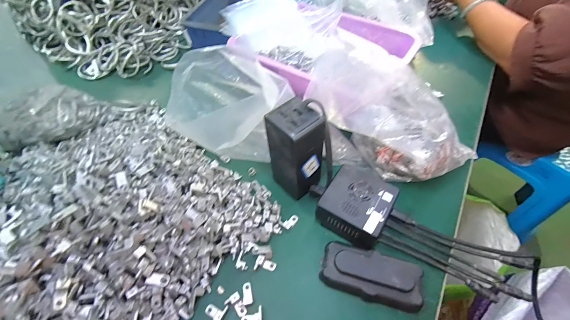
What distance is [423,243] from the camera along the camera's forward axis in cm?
31.4

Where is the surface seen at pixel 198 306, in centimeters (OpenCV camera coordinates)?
(-9.6, 16.3, 28.8)

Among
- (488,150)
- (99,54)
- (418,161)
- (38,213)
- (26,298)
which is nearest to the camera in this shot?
(26,298)

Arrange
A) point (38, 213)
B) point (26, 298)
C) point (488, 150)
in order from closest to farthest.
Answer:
point (26, 298) < point (38, 213) < point (488, 150)

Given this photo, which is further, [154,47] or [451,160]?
[154,47]

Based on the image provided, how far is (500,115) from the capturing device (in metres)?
0.653

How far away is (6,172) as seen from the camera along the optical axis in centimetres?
31.5

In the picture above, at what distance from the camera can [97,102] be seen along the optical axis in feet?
1.464

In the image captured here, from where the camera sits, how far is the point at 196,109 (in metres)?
0.380

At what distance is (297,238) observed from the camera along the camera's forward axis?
0.330 m

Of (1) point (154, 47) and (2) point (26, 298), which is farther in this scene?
(1) point (154, 47)

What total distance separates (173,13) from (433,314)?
79.2cm

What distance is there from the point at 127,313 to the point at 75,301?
0.046 metres

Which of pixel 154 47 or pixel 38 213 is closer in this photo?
pixel 38 213

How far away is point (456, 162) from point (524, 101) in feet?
1.367

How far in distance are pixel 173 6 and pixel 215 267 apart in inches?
25.78

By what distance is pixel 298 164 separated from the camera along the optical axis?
0.302 m

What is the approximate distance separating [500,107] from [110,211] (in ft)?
2.705

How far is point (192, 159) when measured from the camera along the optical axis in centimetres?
38.2

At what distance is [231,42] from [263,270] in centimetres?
39.4

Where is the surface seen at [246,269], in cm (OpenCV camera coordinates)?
(-4.5, 13.0, 30.9)

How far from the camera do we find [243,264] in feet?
1.005

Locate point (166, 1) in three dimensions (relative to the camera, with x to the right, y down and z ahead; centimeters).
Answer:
(-29.3, -39.3, 64.3)
